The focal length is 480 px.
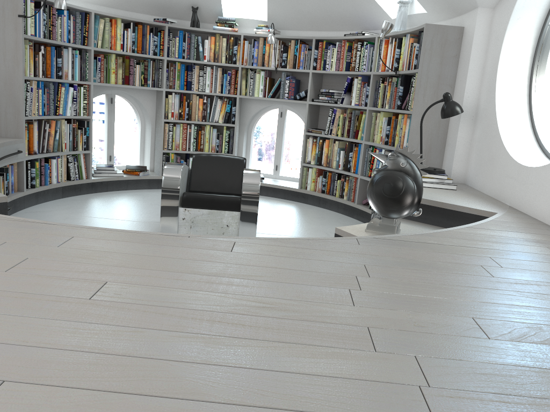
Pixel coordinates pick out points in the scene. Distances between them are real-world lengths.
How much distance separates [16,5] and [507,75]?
14.1 feet

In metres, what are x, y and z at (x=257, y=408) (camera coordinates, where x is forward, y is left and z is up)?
(0.93, 0.03, -0.42)

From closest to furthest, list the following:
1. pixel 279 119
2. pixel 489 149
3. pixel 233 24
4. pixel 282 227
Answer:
pixel 489 149, pixel 282 227, pixel 233 24, pixel 279 119

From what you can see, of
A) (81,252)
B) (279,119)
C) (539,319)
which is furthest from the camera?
(279,119)

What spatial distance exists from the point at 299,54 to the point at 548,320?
4.93m

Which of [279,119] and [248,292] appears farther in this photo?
[279,119]

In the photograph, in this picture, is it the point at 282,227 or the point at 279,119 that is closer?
the point at 282,227

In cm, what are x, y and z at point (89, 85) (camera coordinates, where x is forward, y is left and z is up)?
(534, 207, 120)

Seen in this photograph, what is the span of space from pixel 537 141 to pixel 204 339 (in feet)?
10.8

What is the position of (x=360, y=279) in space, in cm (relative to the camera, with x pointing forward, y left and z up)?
(167, -30, -31)

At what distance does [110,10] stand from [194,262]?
4973 millimetres

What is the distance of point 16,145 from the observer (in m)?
4.46

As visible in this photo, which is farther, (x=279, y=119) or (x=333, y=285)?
(x=279, y=119)

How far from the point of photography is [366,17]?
17.9 feet

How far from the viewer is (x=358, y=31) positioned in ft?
18.9

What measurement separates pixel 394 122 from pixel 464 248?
9.65 ft

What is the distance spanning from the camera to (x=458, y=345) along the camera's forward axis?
4.12ft

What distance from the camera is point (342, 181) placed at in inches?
225

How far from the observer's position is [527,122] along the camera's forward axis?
367 centimetres

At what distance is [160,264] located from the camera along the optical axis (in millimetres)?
1643

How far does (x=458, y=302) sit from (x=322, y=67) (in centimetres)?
462

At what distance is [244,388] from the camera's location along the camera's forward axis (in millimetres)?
988

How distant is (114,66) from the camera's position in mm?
5569
